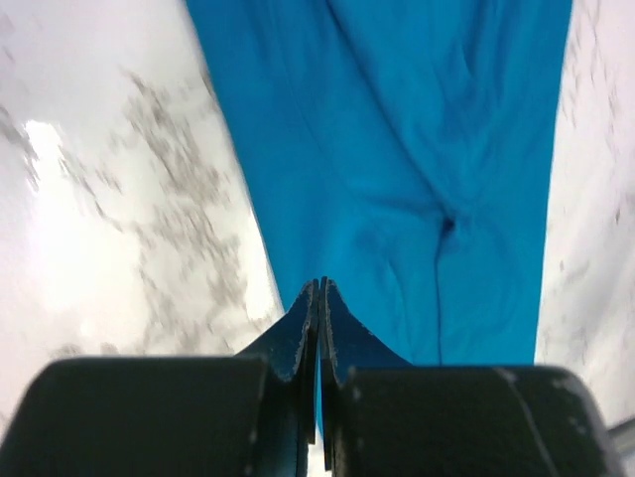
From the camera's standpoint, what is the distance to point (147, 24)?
0.173 m

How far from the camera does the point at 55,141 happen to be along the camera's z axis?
17.5 centimetres

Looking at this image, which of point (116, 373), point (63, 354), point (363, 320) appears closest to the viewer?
point (116, 373)

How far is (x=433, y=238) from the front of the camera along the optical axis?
0.287m

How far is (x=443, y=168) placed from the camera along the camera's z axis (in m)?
0.263

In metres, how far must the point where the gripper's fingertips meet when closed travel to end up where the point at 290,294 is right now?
0.109

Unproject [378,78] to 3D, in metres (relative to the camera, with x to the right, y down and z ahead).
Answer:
(0.032, -0.092, 0.221)

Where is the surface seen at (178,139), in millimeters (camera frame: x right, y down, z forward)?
(-73, -51, 196)

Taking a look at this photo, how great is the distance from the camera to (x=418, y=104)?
0.777 ft

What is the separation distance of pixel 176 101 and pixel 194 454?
19.1cm

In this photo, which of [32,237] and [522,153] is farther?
[522,153]

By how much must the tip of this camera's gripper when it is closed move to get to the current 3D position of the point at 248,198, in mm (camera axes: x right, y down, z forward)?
(-41, -43, 73)

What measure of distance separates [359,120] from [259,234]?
0.293 feet

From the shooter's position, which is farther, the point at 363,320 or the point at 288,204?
the point at 363,320

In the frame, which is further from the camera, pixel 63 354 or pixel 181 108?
pixel 63 354

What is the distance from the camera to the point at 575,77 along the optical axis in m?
0.292

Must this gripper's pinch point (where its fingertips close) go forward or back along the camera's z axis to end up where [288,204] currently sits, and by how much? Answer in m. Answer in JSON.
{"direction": "forward", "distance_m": 0.082}

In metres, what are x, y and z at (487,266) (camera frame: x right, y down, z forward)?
(0.138, 0.022, 0.325)

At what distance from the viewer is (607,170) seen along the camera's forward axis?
35.2 centimetres

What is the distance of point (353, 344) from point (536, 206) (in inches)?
11.79

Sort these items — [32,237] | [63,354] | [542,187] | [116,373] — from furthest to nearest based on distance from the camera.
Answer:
1. [542,187]
2. [63,354]
3. [32,237]
4. [116,373]

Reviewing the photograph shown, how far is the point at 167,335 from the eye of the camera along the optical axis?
233 mm

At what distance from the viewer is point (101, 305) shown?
0.211m

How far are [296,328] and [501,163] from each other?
0.252m

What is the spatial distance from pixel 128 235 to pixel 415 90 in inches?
7.19

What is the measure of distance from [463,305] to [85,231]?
0.283 metres

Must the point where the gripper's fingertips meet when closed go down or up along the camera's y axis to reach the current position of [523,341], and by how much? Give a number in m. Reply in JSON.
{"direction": "down", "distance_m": 0.084}
